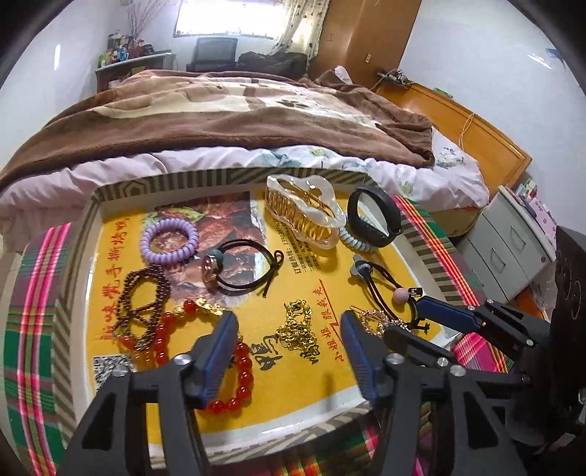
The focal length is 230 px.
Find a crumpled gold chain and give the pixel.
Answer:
[298,328]

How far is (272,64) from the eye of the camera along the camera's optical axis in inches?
60.62

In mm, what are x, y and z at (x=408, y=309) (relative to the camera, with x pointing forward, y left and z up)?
(190, -112, -51)

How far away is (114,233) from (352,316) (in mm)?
218

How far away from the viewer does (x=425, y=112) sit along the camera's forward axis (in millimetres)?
1194

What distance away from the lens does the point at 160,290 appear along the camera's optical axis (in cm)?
14.4

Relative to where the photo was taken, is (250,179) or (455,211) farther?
(455,211)

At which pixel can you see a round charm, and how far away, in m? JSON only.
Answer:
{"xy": [208, 268], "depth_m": 0.155}

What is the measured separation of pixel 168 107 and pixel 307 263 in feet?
2.231

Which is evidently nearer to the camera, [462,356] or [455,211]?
[462,356]

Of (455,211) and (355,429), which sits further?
(455,211)

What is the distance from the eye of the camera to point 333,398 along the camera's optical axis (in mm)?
129

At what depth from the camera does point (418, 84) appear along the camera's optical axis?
3.834 ft

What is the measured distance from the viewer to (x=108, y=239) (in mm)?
164

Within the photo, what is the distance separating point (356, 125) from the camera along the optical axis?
30.67 inches

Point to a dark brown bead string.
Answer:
[142, 292]

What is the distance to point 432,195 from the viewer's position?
0.600 metres

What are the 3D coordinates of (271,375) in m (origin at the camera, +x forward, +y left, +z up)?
(0.132, 0.012, -0.077)

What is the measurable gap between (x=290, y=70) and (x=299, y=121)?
1.709 metres

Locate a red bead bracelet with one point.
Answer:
[234, 366]

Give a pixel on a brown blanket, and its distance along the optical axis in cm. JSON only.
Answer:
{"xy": [220, 121], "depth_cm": 48.6}

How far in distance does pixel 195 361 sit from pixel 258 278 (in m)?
0.104

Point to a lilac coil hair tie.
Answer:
(169, 237)
